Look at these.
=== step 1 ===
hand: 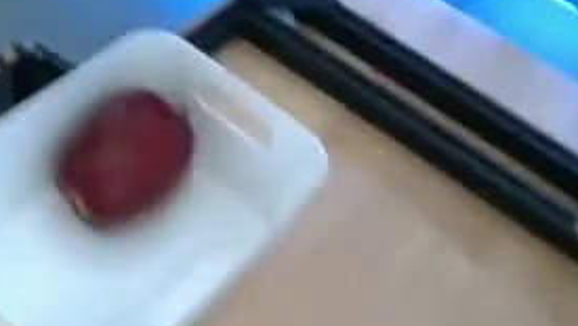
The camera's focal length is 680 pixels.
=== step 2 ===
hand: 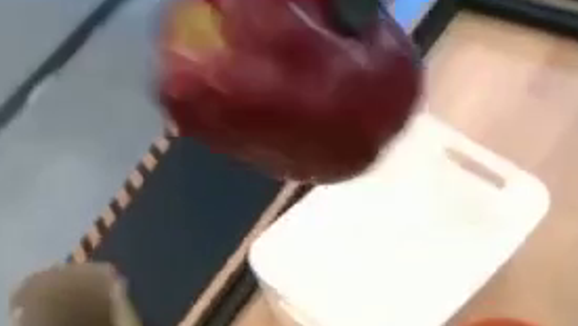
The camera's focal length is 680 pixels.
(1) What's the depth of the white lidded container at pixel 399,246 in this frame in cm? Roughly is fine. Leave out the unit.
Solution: 55
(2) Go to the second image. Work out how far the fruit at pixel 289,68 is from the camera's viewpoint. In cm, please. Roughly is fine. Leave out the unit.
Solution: 21
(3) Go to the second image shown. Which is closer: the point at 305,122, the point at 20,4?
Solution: point at 305,122
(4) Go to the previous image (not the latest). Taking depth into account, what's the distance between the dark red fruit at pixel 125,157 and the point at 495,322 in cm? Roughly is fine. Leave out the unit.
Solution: 26
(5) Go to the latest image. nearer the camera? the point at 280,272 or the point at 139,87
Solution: point at 280,272
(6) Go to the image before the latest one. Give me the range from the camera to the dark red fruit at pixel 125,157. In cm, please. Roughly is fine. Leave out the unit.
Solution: 38
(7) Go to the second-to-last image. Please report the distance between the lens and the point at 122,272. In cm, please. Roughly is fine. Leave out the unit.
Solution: 39
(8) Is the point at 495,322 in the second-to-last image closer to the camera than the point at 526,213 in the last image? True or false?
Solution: True.
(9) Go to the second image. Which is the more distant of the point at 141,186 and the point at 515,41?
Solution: point at 141,186
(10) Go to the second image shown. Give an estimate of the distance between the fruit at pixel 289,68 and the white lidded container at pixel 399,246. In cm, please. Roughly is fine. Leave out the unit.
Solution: 36
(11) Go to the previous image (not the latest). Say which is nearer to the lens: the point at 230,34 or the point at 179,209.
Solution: point at 179,209
